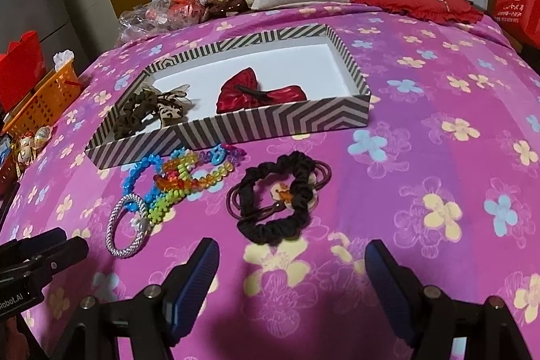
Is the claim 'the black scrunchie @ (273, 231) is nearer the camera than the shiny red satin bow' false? no
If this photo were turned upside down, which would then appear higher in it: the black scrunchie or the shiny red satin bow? the black scrunchie
